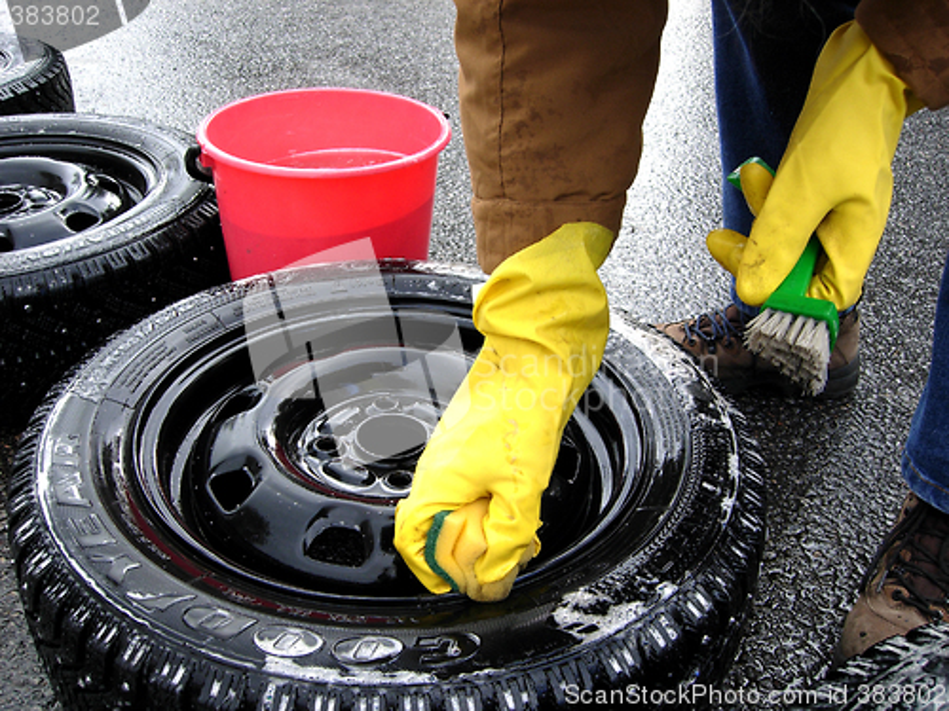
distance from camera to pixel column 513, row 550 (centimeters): 81.1
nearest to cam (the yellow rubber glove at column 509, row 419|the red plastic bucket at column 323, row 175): yellow rubber glove
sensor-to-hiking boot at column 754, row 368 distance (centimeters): 129.9
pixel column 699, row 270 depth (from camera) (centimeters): 159.7
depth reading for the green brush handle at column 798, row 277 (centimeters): 82.9
